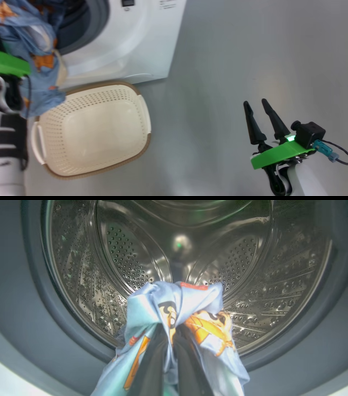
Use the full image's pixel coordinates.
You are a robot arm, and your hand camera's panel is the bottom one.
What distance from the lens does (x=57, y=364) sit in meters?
0.128

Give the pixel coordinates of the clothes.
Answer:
[151,308]

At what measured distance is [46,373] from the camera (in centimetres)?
11.6

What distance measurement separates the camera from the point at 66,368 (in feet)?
0.436

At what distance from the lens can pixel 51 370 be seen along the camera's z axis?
0.121 metres
